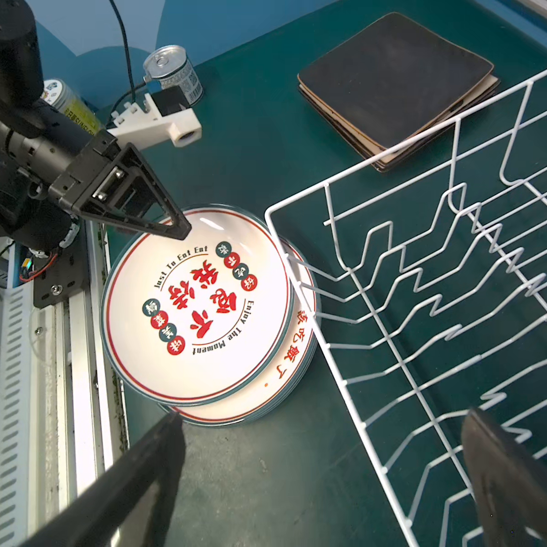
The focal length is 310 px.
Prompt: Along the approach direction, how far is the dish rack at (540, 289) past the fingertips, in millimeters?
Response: Estimated 194 mm.

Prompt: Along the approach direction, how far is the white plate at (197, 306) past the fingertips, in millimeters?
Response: Estimated 208 mm.

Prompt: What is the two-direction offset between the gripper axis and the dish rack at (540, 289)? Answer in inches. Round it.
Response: Move 9 in right and 3 in down.

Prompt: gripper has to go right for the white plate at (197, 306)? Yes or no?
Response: no

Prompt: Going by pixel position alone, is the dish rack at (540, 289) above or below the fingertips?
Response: The dish rack at (540, 289) appears above the fingertips in the image.

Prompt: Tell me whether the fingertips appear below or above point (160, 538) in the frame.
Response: In the frame, the fingertips are above point (160, 538).

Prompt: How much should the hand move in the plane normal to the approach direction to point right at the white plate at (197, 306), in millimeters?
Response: It's 125 mm left and 112 mm down.

